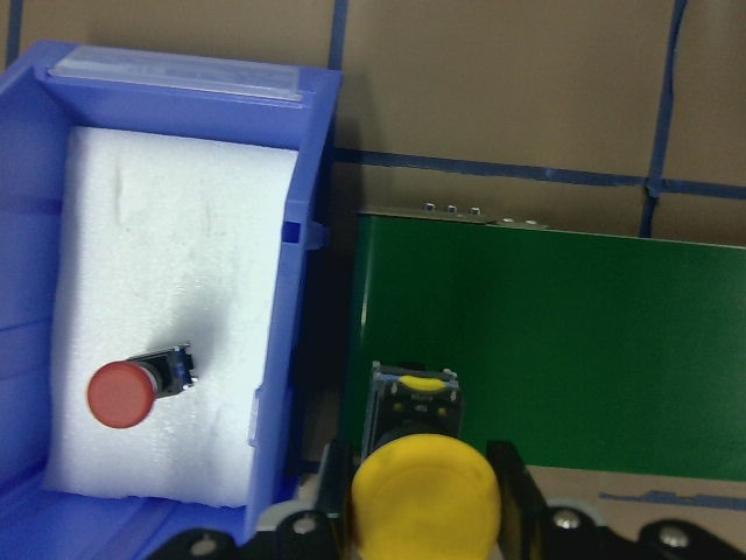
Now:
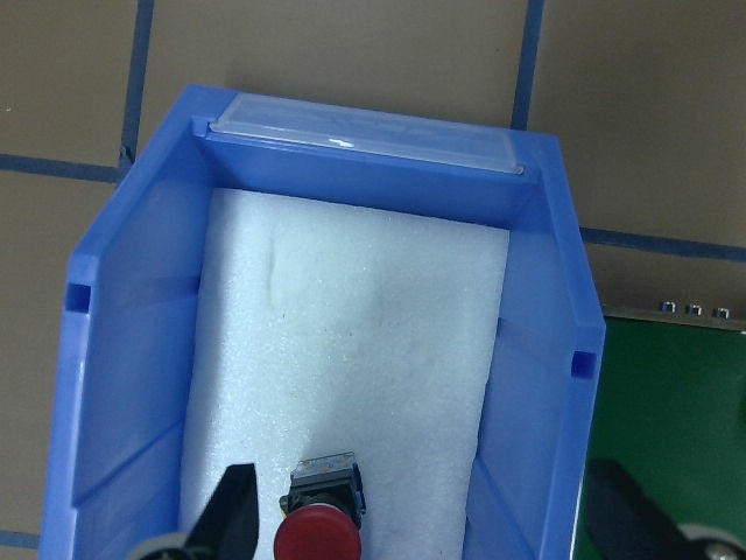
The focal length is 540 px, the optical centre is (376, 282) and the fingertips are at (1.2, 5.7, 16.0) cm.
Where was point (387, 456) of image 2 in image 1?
[218, 344]
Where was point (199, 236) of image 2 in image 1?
[58, 167]
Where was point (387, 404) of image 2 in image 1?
[216, 300]
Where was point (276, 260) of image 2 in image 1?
[122, 185]
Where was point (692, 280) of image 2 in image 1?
[486, 195]
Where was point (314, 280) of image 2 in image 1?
[152, 200]
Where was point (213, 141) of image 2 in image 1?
[54, 84]
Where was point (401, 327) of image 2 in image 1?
[225, 235]
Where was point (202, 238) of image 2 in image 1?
[61, 169]
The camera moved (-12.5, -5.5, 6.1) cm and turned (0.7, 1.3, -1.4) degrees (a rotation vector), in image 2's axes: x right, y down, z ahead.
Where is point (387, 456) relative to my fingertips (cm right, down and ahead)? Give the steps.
Same point in image 1: (218, 344)
Lens distortion: small
Corrected for the turn = (218, 344) rotated by (-0.7, -1.3, 1.4) degrees = (203, 347)
Disparity in x = 203 − 387 = -184 px
Pixels from centre = 203 − 376 = -173 px
Depth = (focal length × move right − pixels from centre × move ahead) ÷ disparity = (540 × (-12.5) − (-173) × 6.1) ÷ (-184) = (-6750 − (-1055.3)) ÷ (-184) = -5694.7 ÷ (-184) = 30.9 cm
Right of the camera = (x − centre x) × depth ÷ focal length = (387 − 376) × 30.9 ÷ 540 = 0.6 cm
Down from the camera = (y − centre y) × depth ÷ focal length = (456 − 282) × 30.9 ÷ 540 = 10.0 cm
From the fingertips = (right, down, depth) − fingertips = (0.6, 10.0, 30.9) − (1.2, 5.7, 16.0) = (-0.6, 4.3, 14.9) cm
Between the fingers? no
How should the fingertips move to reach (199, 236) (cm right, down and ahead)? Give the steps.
Same point in image 1: (58, 167)
Lens distortion: small
Corrected for the turn = (58, 167) rotated by (-0.7, -1.3, 1.4) degrees = (45, 164)
Disparity in x = 45 − 199 = -154 px
Pixels from centre = 45 − 376 = -331 px
Depth = (focal length × move right − pixels from centre × move ahead) ÷ disparity = (540 × (-12.5) − (-331) × 6.1) ÷ (-154) = (-6750 − (-2019.1)) ÷ (-154) = -4730.9 ÷ (-154) = 30.7 cm
Right of the camera = (x − centre x) × depth ÷ focal length = (199 − 376) × 30.7 ÷ 540 = -10.1 cm
Down from the camera = (y − centre y) × depth ÷ focal length = (236 − 282) × 30.7 ÷ 540 = -2.6 cm
From the fingertips = (right, down, depth) − fingertips = (-10.1, -2.6, 30.7) − (1.2, 5.7, 16.0) = (-11.3, -8.3, 14.7) cm
Between the fingers? no
